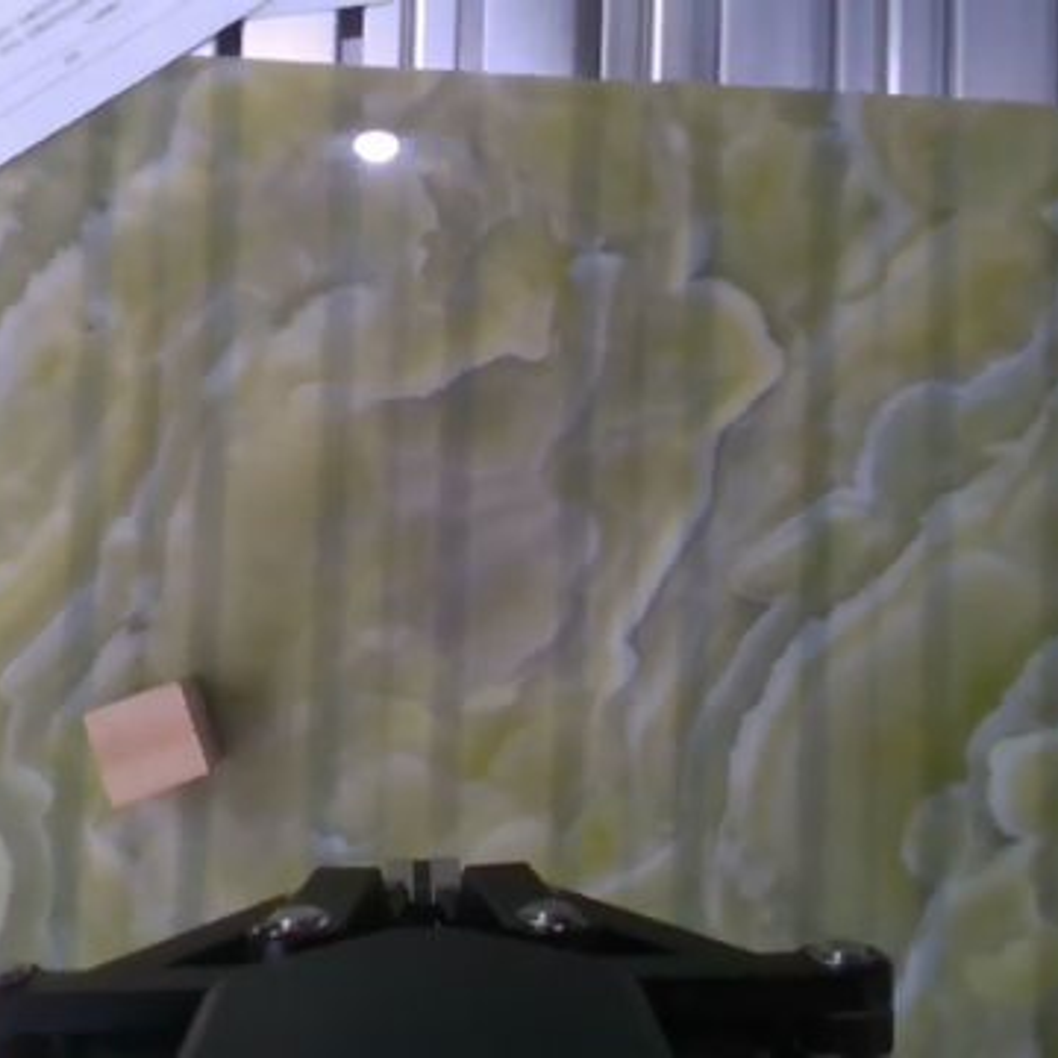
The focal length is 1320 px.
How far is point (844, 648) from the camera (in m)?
0.437
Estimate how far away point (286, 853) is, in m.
0.428
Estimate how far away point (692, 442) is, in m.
0.439
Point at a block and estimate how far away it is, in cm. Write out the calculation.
Position in the image: (151, 733)
Edge pixels: (98, 760), (206, 724)
Apparent size = √((206 − 98)² + (760 − 724)²) = 114 px
True size ≈ 3.4 cm
Distance = focal length × true size ÷ apparent size = 1320 × 3.4 ÷ 114 = 39.4 cm
